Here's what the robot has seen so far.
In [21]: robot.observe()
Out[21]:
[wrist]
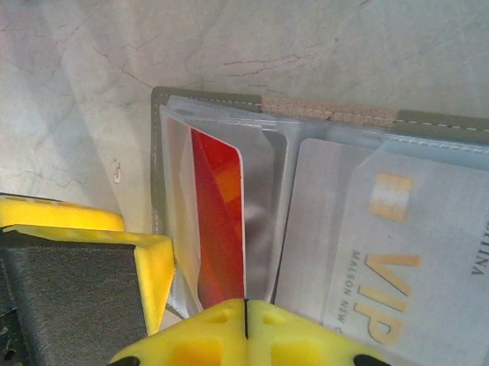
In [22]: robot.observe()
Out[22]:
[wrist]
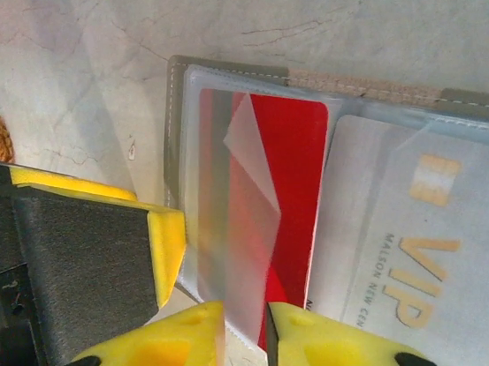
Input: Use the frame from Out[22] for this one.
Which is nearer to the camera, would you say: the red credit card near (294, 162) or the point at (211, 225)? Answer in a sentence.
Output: The closer one is the red credit card near (294, 162).
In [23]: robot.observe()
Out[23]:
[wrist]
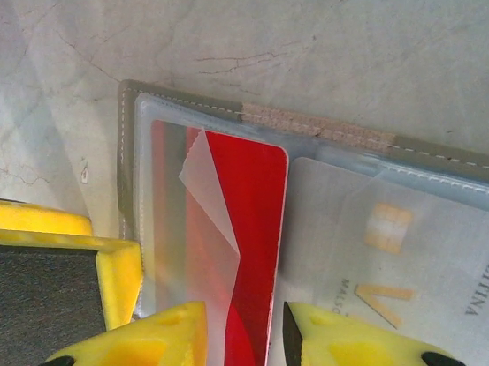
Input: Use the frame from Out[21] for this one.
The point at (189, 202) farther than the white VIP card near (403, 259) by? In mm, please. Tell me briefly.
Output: About 29 mm further away.
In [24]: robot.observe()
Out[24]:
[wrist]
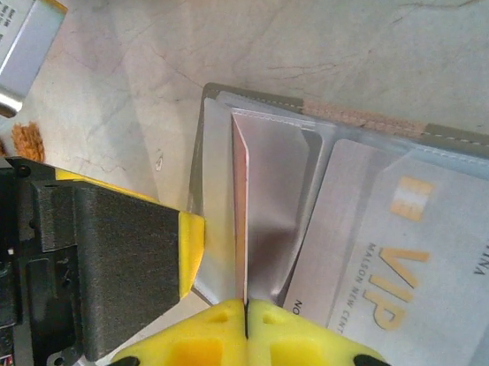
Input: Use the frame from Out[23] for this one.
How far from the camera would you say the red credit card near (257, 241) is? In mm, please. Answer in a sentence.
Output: It's about 97 mm away.
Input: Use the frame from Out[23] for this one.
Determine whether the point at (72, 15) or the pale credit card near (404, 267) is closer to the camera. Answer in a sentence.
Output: It's the pale credit card near (404, 267).
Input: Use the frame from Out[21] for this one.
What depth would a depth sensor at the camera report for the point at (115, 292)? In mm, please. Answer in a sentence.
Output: It's about 110 mm away.
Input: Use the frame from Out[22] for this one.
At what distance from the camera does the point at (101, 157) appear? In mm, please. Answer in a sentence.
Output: It's about 199 mm away.
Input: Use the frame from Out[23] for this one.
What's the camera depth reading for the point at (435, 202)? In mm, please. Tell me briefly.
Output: Around 78 mm.
